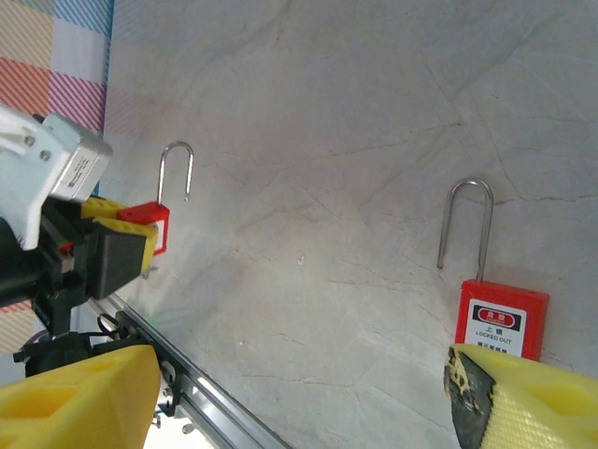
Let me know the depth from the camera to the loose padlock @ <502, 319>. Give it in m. 0.186 metres
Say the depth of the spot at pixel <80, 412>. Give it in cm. 6.3 centimetres
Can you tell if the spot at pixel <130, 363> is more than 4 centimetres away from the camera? Yes
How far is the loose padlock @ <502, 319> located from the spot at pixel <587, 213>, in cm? 6.6 centimetres
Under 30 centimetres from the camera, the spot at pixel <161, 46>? No
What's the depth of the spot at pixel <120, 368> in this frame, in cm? 7.7 centimetres
